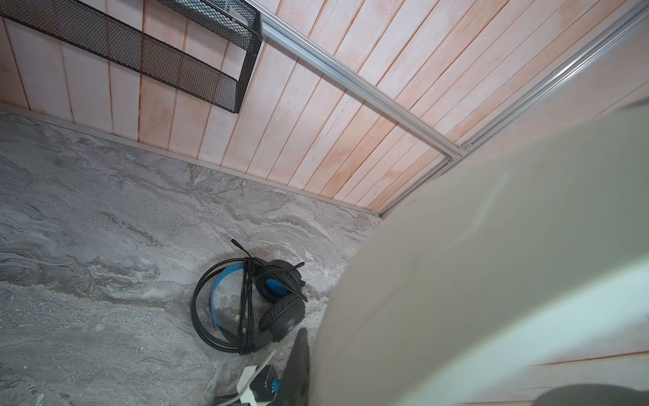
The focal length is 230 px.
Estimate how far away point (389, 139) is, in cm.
73.8
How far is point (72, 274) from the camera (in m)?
0.38
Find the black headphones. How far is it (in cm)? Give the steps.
Location: (275, 278)
Opposite edges: (196, 285), (302, 319)
Size in pixels = √((302 − 196)² + (319 − 285)²) = 111 px
Real size ≈ 22.5 cm
Distance from the camera = focal length × real size ÷ size in pixels = 230 × 22.5 ÷ 111 = 46.6 cm
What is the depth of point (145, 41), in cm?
39.1
